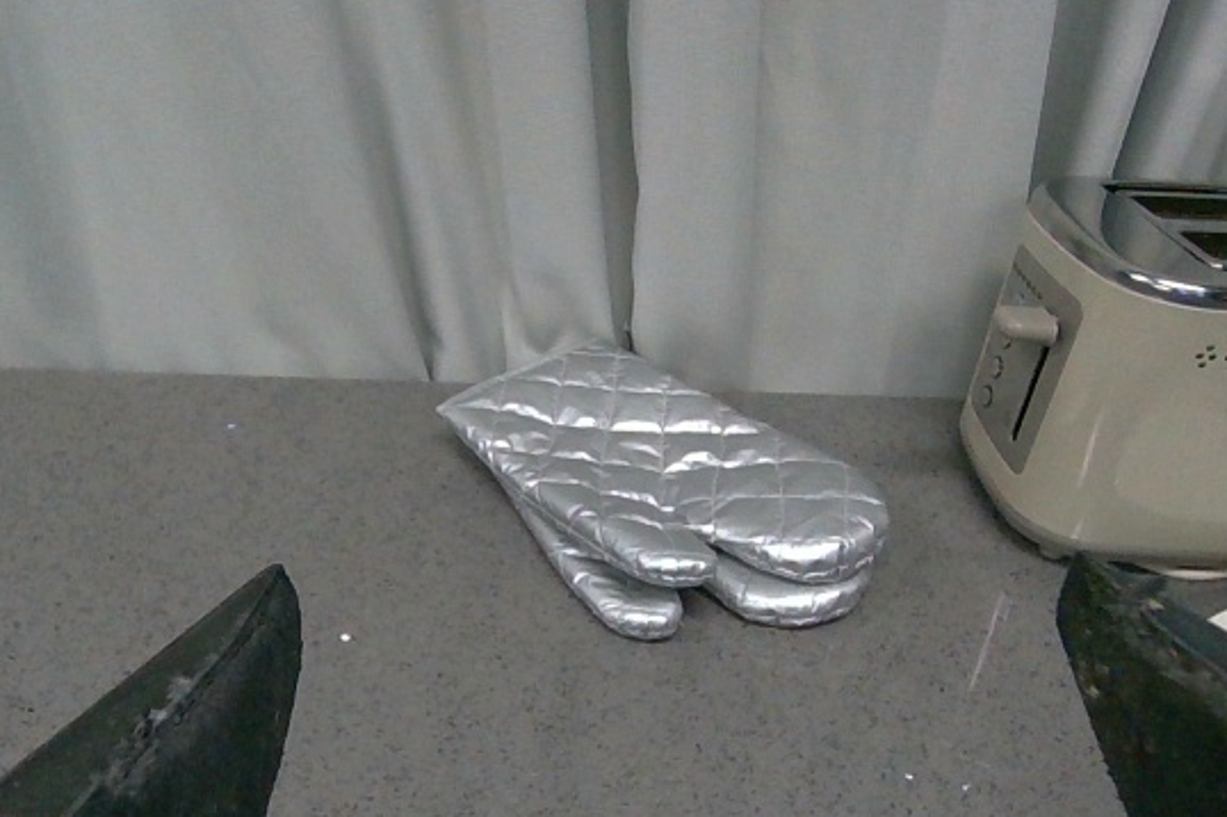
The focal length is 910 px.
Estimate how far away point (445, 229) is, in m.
0.645
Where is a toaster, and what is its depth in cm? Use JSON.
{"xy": [1139, 416], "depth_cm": 47.2}
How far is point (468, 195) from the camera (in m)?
0.636
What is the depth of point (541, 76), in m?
0.560
